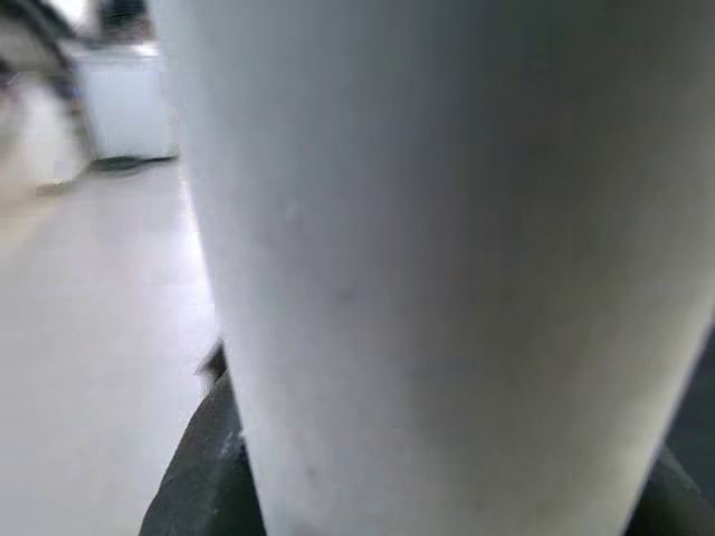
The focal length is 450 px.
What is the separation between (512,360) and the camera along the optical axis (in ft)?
0.13

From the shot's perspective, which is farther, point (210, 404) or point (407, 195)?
point (210, 404)

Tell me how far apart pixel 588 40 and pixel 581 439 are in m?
0.04

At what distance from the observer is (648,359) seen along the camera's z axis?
4.3 centimetres

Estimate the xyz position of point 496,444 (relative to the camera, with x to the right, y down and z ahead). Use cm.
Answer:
(1.4, 1.8, 4.6)

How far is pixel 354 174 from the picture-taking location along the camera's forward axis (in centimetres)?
3.5

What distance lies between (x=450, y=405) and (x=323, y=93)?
0.03 meters

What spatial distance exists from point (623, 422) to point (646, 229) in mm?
26

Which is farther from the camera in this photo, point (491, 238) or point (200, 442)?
point (200, 442)

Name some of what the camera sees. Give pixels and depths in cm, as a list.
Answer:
- tube (447, 256): 3.6 cm

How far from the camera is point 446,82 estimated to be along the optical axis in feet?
0.10

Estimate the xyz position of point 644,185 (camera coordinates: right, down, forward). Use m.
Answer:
(0.021, -0.006, 0.032)

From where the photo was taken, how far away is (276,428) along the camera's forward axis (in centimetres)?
5.4

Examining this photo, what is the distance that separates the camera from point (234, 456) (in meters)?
0.06

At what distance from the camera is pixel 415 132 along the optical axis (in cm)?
3.3

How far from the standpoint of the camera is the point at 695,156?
1.24 inches
